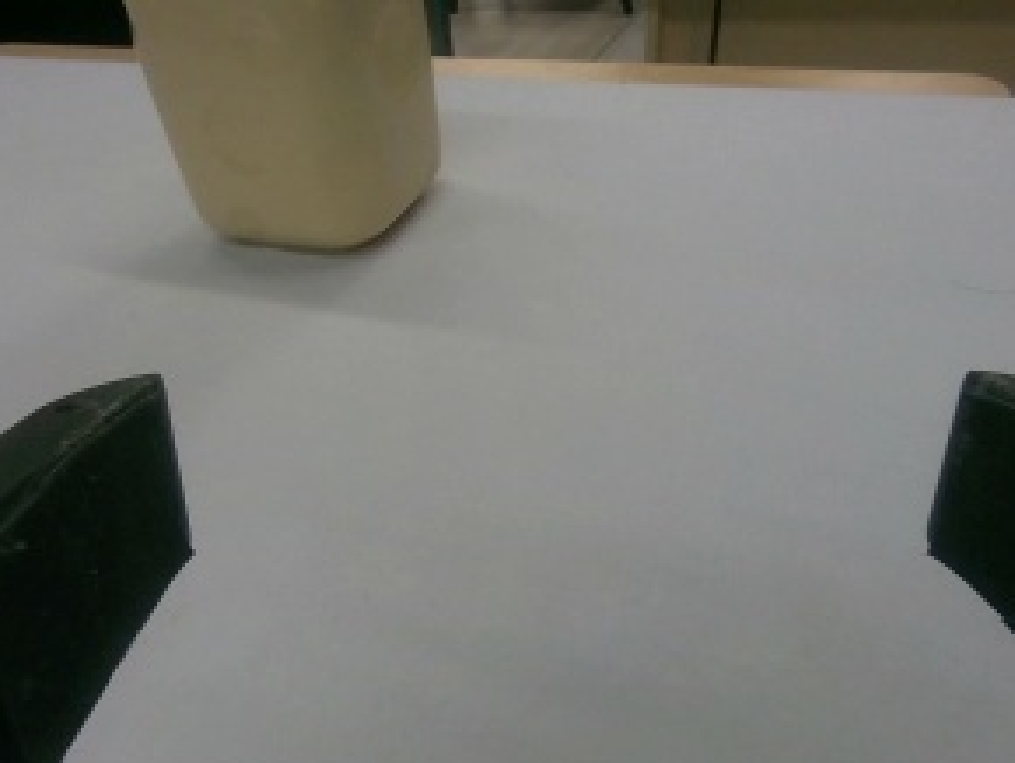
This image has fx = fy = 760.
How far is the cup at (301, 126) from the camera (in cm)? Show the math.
Physical size ≈ 9.8 cm
Opposite edges: (166, 126), (435, 126)
Size in pixels = 435 − 166 = 269 px
Distance from the camera = focal length × physical size / size in pixels = 760 × 9.8 / 269 = 27.7 cm
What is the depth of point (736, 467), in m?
0.189
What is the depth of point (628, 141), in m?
0.351
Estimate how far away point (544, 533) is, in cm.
17.9
